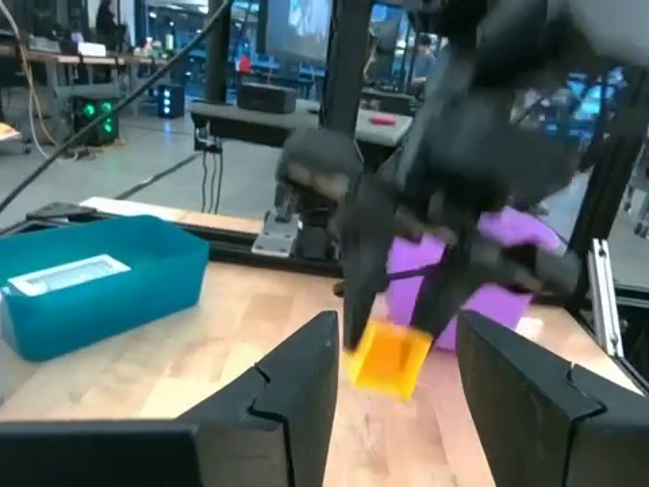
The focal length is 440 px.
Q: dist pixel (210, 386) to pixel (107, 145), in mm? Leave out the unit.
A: 4970
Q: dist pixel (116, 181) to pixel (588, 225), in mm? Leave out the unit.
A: 3718
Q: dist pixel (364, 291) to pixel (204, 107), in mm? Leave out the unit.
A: 858
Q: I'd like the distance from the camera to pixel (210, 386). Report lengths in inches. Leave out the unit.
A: 15
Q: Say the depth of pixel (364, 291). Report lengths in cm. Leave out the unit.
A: 24
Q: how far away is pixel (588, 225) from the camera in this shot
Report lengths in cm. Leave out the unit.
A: 55
